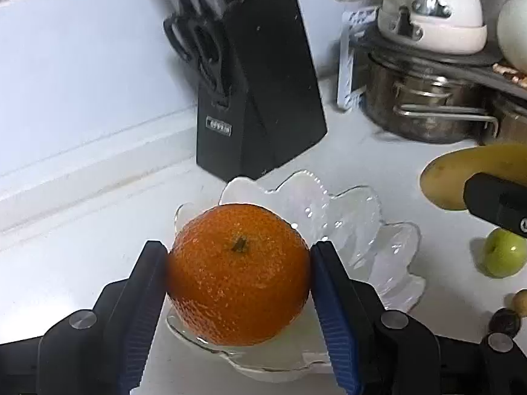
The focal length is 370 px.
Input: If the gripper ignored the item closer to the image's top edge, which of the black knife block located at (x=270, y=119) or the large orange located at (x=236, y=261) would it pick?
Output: The large orange
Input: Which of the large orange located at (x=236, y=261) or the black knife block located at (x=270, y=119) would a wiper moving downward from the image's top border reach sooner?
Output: The black knife block
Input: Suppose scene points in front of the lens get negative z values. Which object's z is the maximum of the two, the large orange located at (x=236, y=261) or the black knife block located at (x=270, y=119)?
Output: The large orange
